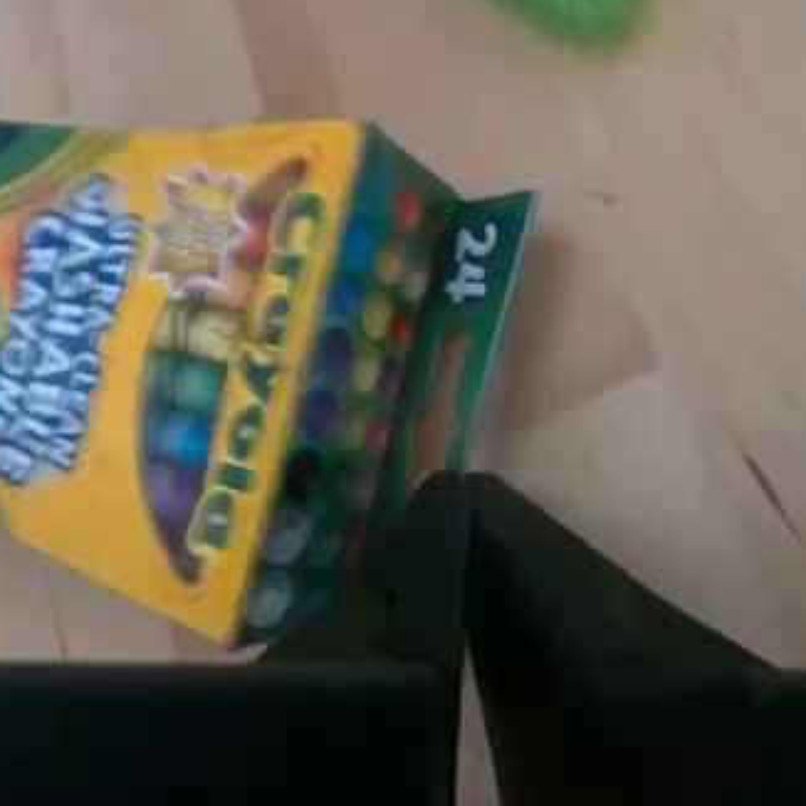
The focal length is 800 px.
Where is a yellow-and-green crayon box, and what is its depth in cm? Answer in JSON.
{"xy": [144, 372], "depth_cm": 11.5}
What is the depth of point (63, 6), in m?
0.192
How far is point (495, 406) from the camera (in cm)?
11.8
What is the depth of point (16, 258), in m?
0.135
